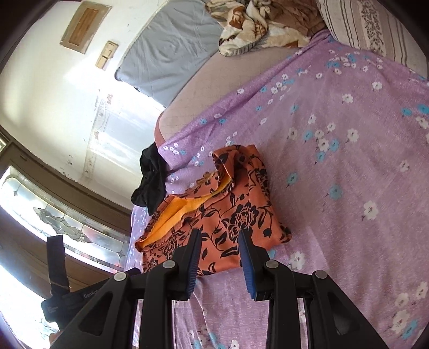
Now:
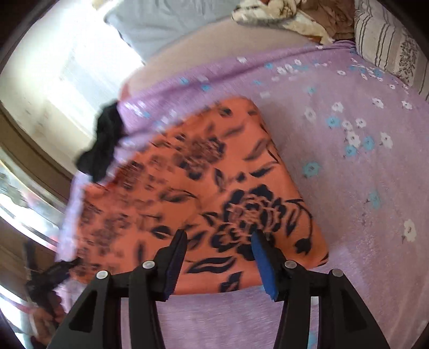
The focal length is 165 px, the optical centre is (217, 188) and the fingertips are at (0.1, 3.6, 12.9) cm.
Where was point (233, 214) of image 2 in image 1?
[237, 219]
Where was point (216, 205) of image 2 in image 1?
[229, 214]
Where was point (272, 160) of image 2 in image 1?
[252, 184]
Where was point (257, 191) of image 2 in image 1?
[247, 204]
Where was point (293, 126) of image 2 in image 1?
[281, 147]
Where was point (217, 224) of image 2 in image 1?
[228, 226]
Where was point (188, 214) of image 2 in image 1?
[217, 222]
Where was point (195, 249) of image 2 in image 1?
[223, 242]
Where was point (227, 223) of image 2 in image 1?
[232, 224]
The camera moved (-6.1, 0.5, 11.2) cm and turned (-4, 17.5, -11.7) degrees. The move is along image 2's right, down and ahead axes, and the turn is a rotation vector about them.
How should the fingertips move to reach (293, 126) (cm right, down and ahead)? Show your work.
Same point in image 1: (281, 147)
Lens distortion: noticeable, but triangulation still works here
Corrected for the turn = (281, 147) rotated by (4, -17.5, 11.7) degrees = (236, 146)
Shift in x = 236 - 293 = -57 px
Pixels from centre = 236 - 217 = 19 px
Depth = (focal length × move right - pixels from centre × move ahead) / shift = (165 × (-6.1) - 19 × 11.2) / (-57) = (-1006.5 - 212.8) / (-57) = -1219.3 / (-57) = 21.4 cm
Right of the camera ≈ 11.3 cm
Down from the camera ≈ -9.3 cm
Offset = (right, down, depth) - fingertips = (11.3, -9.3, 21.4) - (0.1, 3.6, 12.9) = (11.2, -12.9, 8.5) cm
Would closing now pinch that exact spot? no
